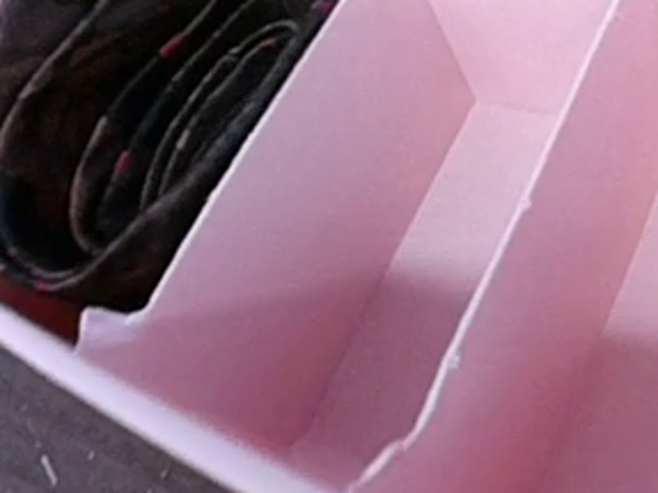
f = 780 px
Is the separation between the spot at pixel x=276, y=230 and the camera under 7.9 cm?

Nope

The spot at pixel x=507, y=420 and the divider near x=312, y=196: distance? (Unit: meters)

Roughly 0.063 m

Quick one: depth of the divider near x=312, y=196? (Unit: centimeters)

Roughly 16.6 cm

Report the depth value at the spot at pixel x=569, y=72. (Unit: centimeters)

Roughly 17.7 cm

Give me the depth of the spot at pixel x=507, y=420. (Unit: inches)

Roughly 5.4 in

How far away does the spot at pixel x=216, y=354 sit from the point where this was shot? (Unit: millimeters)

Roughly 156 mm

